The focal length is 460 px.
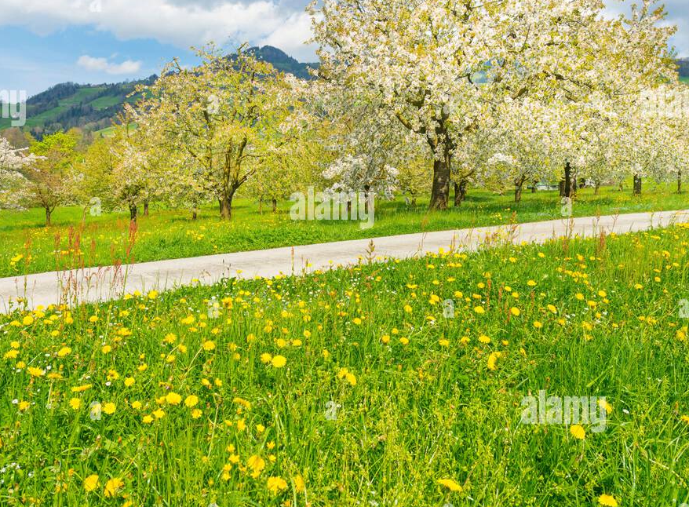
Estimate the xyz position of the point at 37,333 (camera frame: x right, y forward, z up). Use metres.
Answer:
(-3.21, 4.70, -0.84)

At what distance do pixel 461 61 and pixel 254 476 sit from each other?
18011 mm

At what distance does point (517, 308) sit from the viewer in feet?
17.5

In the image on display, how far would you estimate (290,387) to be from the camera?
149 inches

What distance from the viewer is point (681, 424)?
3.41m

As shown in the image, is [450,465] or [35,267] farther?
[35,267]

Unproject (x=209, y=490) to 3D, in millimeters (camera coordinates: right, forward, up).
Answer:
(-758, 2573, -1325)

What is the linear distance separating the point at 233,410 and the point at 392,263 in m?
5.26

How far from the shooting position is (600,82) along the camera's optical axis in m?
20.7

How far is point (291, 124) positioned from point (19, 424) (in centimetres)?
1877

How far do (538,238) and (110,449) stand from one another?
1142 centimetres

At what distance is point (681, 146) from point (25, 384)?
24.8m

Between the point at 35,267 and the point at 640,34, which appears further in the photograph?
the point at 640,34

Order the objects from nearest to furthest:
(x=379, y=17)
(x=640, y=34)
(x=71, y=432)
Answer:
(x=71, y=432) < (x=379, y=17) < (x=640, y=34)

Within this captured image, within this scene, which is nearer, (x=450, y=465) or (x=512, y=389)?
(x=450, y=465)

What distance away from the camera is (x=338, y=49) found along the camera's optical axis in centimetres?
2023

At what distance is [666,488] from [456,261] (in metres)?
5.42

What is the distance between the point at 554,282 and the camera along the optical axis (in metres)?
6.93

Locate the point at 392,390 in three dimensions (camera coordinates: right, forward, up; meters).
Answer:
(0.40, 3.84, -1.13)

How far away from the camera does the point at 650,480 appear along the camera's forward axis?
2.77 meters

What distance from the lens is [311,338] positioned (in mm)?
4668

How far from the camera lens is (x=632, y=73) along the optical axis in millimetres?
22821

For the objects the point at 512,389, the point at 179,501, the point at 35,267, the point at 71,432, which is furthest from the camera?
the point at 35,267
